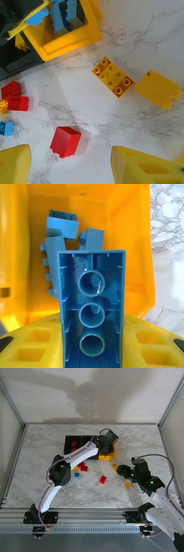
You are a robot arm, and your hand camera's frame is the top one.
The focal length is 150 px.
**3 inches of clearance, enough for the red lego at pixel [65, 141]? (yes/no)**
yes

